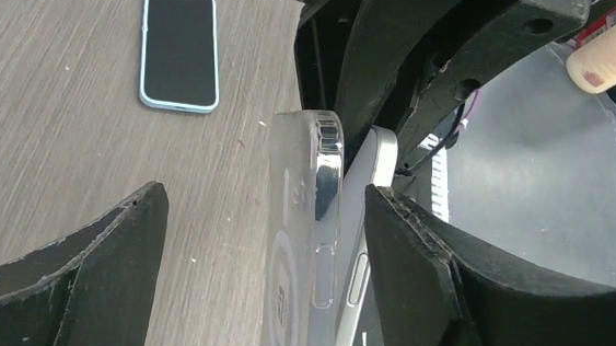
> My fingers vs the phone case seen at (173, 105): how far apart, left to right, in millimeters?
99 millimeters to the left
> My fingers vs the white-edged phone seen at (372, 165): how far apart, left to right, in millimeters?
34 millimeters to the right
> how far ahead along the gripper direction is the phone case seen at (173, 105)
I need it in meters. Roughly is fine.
0.23 meters
